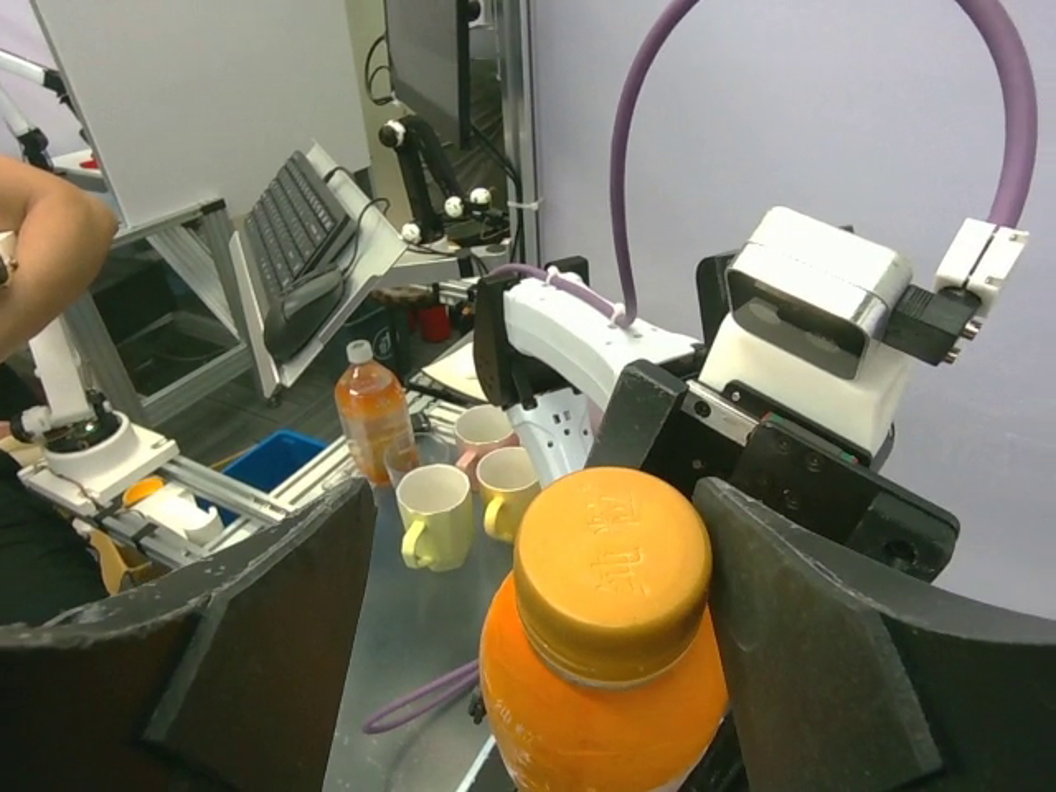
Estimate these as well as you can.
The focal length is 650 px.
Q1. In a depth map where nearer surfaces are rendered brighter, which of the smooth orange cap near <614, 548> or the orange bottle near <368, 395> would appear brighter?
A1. The smooth orange cap

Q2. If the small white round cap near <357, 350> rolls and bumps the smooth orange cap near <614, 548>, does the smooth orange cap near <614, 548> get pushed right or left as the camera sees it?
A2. Right

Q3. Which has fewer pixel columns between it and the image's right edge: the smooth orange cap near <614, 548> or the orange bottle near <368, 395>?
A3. The smooth orange cap

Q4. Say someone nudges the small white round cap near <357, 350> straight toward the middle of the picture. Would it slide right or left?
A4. Right

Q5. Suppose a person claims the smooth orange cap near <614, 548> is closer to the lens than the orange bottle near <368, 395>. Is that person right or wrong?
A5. Right

